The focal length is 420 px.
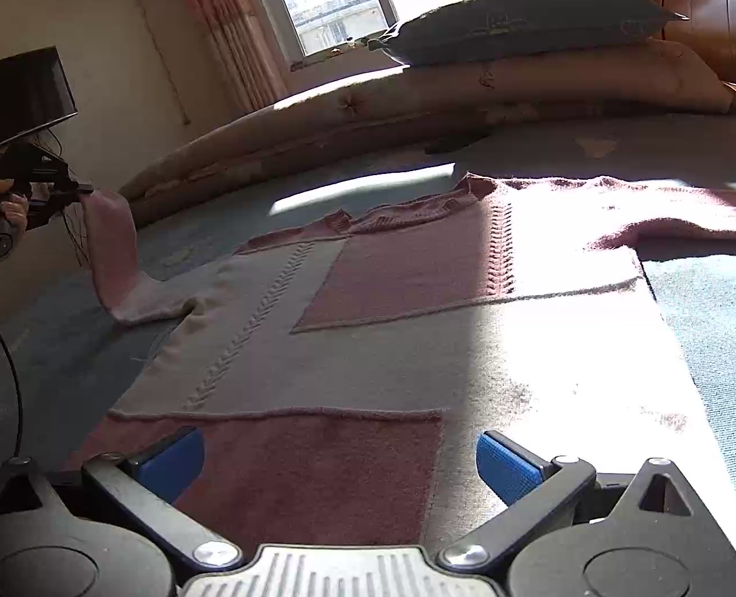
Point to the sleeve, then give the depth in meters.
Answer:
(115, 250), 0.488 meters

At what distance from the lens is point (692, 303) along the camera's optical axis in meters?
0.23

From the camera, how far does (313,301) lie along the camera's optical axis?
1.279ft

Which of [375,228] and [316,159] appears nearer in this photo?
[375,228]

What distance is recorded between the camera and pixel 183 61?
2342mm

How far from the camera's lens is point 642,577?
4.2cm

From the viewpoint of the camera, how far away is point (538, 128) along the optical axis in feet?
2.56

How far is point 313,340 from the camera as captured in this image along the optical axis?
329 mm

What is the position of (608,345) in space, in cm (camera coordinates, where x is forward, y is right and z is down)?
(22.1, 14.3, 2.5)

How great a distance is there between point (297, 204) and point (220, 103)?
2341 mm

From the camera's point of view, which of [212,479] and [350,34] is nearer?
[212,479]

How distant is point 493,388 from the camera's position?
22.7cm

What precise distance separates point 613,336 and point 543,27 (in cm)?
80.5

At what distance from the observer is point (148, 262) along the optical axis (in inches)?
30.76

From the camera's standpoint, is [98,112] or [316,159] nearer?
[316,159]

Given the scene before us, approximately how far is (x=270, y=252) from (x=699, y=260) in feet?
1.57

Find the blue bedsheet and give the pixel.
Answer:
[727, 312]

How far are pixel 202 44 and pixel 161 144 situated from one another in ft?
2.70

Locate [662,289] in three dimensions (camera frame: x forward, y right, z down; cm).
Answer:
(25.2, 21.2, -1.1)

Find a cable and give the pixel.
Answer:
[17,386]

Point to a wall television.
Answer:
(7, 96)
